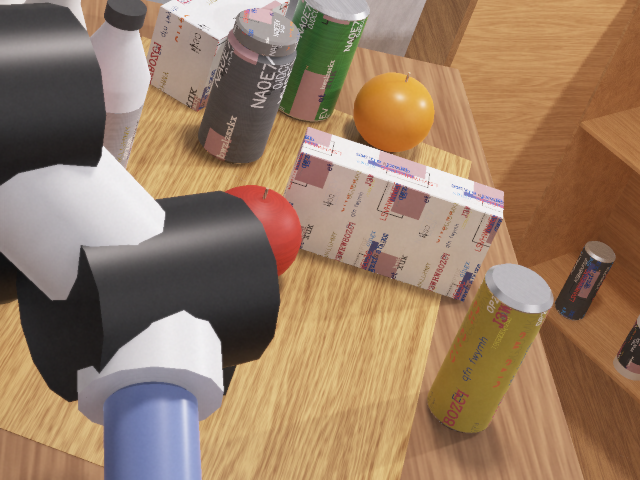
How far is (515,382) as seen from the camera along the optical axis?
3.895 feet

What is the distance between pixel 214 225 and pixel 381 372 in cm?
34.8

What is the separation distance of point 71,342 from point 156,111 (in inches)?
21.75

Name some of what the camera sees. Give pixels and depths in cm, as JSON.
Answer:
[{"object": "box", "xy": [195, 45], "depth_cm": 132.2}]

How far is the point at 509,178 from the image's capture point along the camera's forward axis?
2.28m

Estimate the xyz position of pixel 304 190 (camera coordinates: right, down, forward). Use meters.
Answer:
(-0.013, -0.041, 1.203)

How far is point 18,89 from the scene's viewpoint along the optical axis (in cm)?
74.3

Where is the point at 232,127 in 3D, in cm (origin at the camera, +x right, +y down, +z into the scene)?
(-7.6, -9.8, 127.6)

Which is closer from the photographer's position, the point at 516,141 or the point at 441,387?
the point at 441,387

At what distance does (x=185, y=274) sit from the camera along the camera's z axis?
80.8 cm

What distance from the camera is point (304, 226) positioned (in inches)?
48.20

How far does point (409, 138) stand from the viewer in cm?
136.6

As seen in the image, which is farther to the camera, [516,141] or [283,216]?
[516,141]

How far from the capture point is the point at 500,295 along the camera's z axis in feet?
3.43

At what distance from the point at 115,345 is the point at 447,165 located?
68.2 cm

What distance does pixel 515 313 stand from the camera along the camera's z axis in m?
1.04

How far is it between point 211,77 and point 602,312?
1.28 meters

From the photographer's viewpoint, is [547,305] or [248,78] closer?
[547,305]
